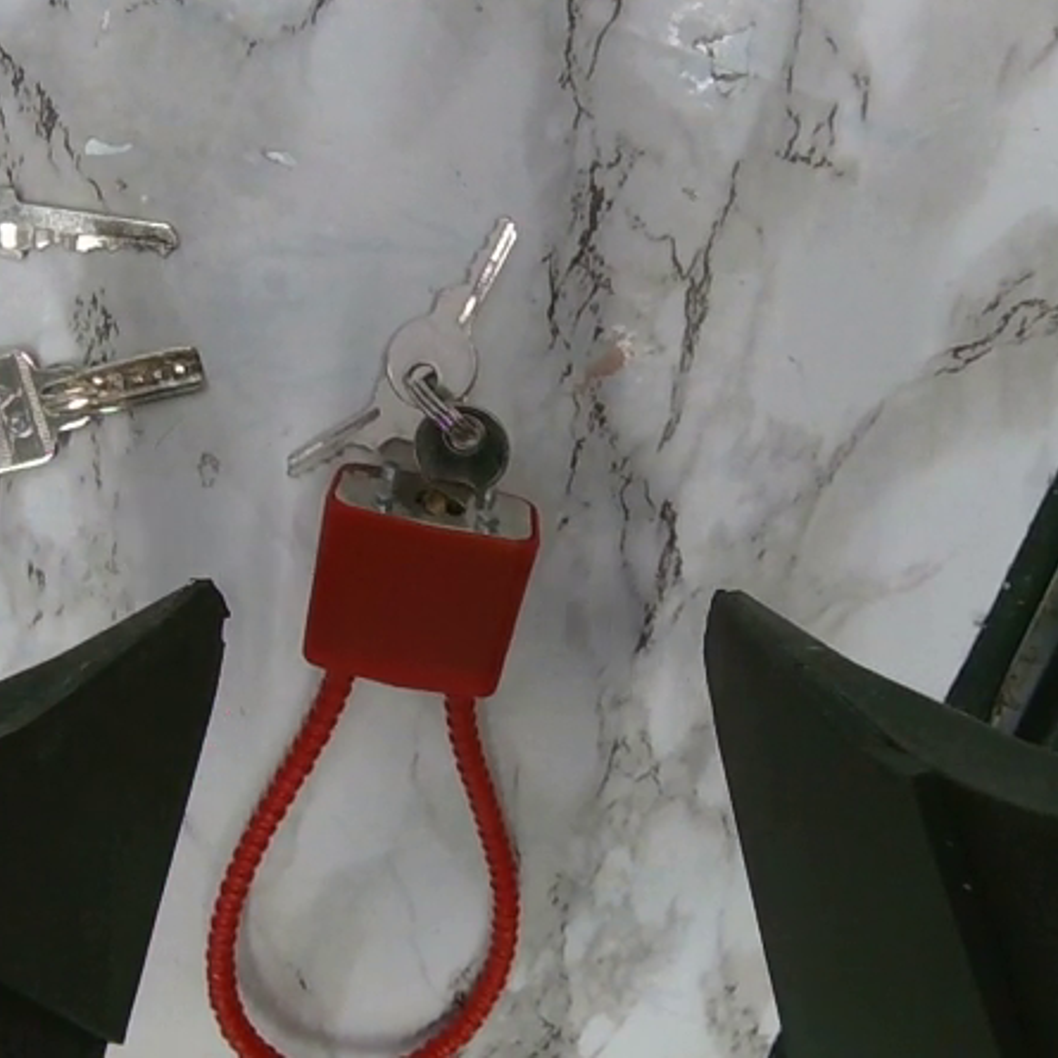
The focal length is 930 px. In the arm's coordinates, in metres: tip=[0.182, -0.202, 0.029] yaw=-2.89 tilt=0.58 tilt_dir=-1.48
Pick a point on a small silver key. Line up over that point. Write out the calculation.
Small silver key: at (29, 402)
Where the gripper would land: (463, 616)
Error right in the image ≈ -0.067 m
Error up in the image ≈ 0.034 m
Image right, in the arm's axes = (cos(yaw), sin(yaw)) = (cos(-2.89), sin(-2.89)) = (-0.969, -0.249)
Image up, in the arm's axes = (-sin(yaw), cos(yaw)) = (0.249, -0.969)
Move = error right × image right + error up × image up = -0.067 × (-0.969, -0.249) + 0.034 × (0.249, -0.969) = (0.073, -0.016) m
Goal = tip + move = (0.182, -0.202) + (0.073, -0.016) = (0.255, -0.218) m
Distance to move = √(0.073² + (-0.016)²) = 0.075 m
Lined up before moving (within 0.02 m)? 0.075 ≥ 0.02, so no
